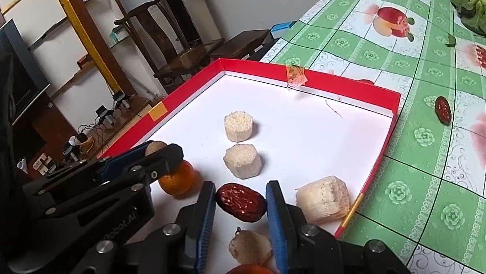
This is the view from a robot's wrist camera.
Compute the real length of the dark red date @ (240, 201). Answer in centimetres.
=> 2.6 cm
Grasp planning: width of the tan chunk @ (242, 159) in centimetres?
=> 2.6 cm
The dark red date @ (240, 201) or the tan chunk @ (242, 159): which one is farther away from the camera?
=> the tan chunk
